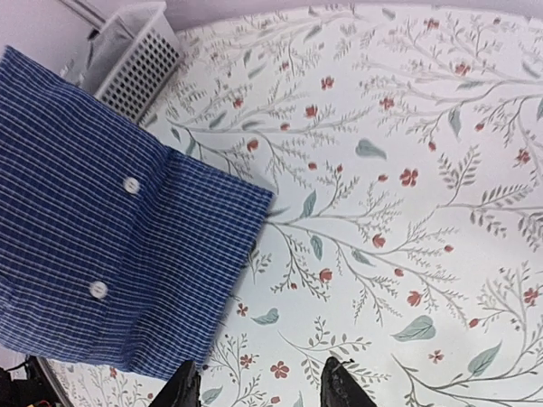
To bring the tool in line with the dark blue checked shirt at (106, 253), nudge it left.
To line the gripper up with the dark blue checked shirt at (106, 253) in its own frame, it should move 0.11 m to the left and 0.03 m down.
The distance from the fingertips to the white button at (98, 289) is 0.16 m.
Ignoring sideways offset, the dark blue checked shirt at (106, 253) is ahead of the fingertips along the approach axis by 0.12 m.
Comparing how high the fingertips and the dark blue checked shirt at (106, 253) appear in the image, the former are lower.
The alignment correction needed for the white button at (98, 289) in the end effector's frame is 0.12 m to the left and 0.05 m down.
